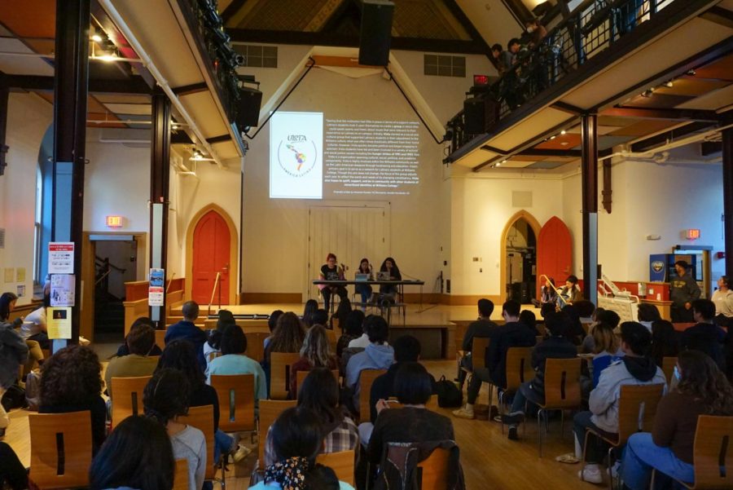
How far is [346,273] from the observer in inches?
546

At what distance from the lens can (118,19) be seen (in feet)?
16.3

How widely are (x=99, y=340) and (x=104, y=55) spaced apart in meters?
6.18

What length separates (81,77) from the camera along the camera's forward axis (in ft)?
15.3

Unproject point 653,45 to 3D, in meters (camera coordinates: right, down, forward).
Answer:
(3.09, -2.15, 5.87)

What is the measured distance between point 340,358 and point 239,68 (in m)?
10.2

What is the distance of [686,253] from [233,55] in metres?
9.73

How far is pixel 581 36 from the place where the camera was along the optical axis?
25.6 feet

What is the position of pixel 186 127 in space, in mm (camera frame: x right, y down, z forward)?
(-3240, -2107, 9789)

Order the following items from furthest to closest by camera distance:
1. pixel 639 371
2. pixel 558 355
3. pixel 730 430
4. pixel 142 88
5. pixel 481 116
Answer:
pixel 481 116 > pixel 142 88 > pixel 558 355 > pixel 639 371 > pixel 730 430

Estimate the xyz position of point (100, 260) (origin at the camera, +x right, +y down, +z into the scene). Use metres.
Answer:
(-6.38, 0.37, 13.07)

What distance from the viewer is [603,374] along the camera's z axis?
3727 mm

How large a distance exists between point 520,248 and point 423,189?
2.92m

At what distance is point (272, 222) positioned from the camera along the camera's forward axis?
13703 millimetres

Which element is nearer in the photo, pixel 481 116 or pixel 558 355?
pixel 558 355

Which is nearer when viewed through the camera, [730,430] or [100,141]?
[730,430]

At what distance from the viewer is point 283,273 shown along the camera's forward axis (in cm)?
1373

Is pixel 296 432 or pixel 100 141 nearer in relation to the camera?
pixel 296 432

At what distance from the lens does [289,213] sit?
45.2ft

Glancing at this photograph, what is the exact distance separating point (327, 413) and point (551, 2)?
11.0 m

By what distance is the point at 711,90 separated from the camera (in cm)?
796

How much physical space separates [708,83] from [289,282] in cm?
963

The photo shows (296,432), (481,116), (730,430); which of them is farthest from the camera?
(481,116)
